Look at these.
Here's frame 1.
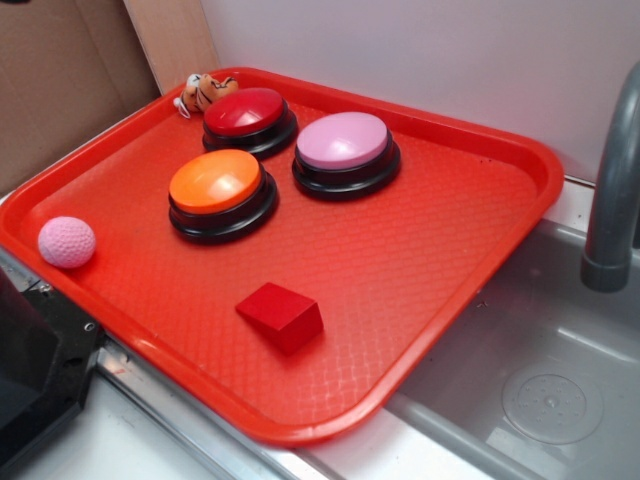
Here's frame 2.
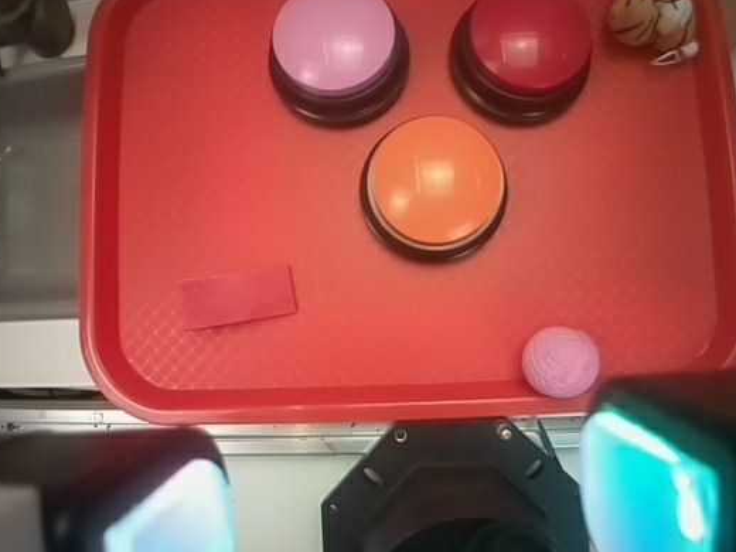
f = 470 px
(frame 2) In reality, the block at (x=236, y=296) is 3 cm wide.
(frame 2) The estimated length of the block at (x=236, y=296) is 7 cm.
